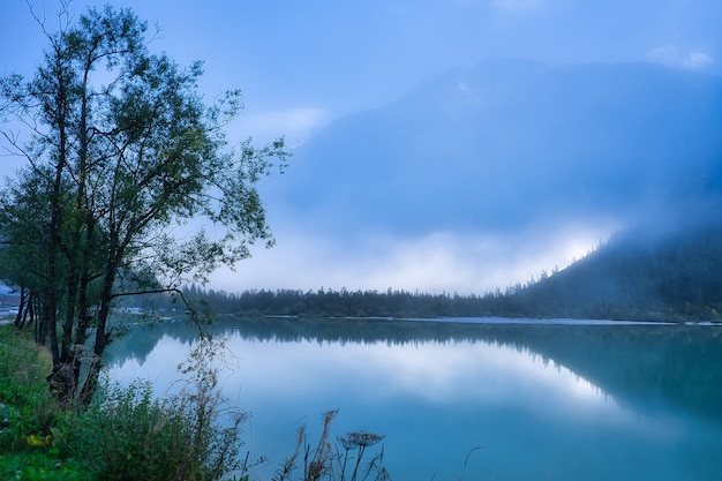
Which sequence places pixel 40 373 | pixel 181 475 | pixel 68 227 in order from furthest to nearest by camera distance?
pixel 40 373 → pixel 68 227 → pixel 181 475

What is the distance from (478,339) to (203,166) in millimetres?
60247

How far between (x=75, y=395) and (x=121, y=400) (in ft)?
7.89

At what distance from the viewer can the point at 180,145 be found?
36.7 feet

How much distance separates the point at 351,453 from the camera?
1362 centimetres

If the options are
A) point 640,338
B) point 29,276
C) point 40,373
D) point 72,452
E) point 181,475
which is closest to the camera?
point 181,475

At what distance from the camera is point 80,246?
11.3 metres

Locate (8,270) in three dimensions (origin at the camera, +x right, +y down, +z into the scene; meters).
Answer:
(-15.48, 1.32, 23.05)

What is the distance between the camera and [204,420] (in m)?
5.59

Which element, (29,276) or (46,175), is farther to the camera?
(29,276)

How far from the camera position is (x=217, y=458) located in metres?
7.30

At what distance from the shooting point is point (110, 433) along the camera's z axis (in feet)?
19.3

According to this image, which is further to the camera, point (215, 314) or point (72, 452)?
point (215, 314)

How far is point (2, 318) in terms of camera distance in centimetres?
4956

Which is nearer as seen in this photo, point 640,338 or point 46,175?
point 46,175

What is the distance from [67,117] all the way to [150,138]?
1.86 m

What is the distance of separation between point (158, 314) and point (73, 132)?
15.0 ft

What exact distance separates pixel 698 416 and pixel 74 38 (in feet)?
87.4

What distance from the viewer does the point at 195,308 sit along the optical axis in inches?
524

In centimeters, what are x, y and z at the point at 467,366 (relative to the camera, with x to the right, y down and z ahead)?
(795, 936, 3906)

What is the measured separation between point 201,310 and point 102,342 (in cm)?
227

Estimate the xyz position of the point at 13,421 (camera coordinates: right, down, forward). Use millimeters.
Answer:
(-4843, 2522, 7305)

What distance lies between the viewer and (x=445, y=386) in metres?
29.1
